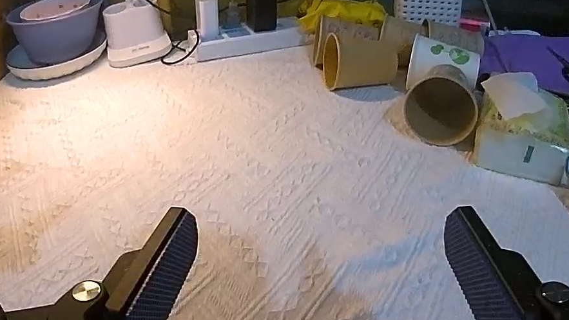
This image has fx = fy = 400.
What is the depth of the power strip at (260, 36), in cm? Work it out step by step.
Actual size ≈ 16.5 cm
Opposite edges: (197, 47), (303, 30)
Size in pixels = √((303 - 197)² + (47 - 30)²) = 107 px
Depth = focal length · actual size / size in pixels = 400 · 16.5 / 107 = 61.7 cm
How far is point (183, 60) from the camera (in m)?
0.535
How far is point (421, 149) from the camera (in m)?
0.381
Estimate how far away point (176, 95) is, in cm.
46.5
